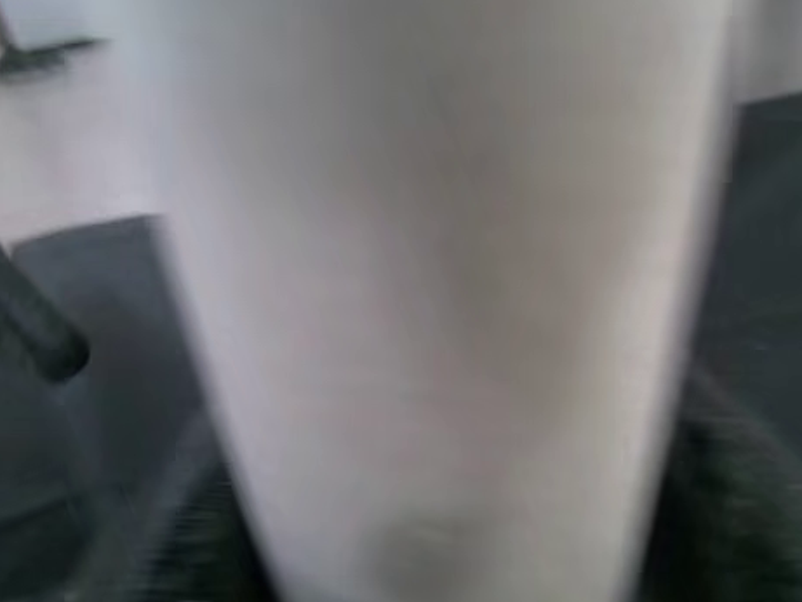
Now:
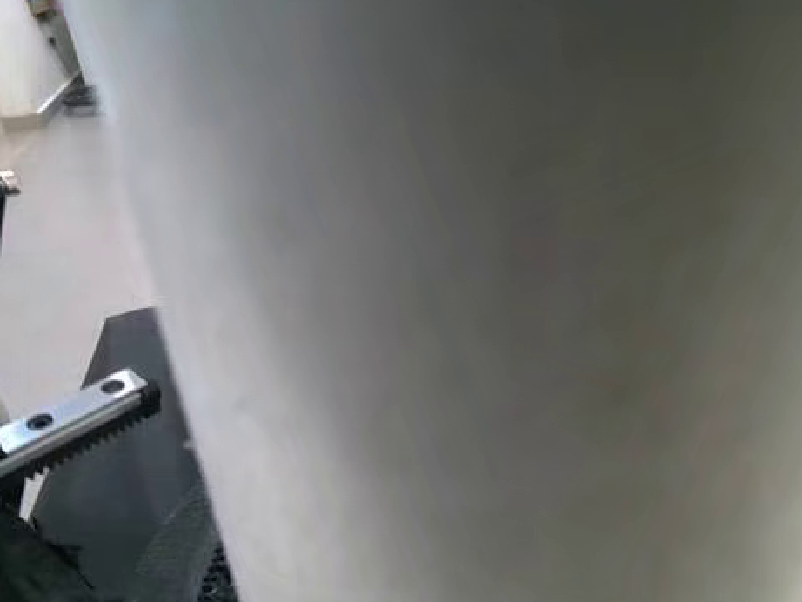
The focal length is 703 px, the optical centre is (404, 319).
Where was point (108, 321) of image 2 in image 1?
[18, 252]
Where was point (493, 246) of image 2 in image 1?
out of view
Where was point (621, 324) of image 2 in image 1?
out of view
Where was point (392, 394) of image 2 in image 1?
out of view
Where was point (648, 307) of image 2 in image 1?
out of view
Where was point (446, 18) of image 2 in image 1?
out of view
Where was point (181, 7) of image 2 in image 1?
out of view
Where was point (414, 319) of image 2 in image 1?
out of view
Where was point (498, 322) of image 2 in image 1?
out of view
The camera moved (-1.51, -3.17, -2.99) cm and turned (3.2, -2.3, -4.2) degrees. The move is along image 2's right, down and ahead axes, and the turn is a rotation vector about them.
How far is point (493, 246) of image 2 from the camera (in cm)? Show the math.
Match in image 1: out of view, so can't triangulate
Estimated depth ≈ 4.5 cm
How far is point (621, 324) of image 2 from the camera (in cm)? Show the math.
Match in image 1: out of view, so can't triangulate
Estimated depth ≈ 4.7 cm
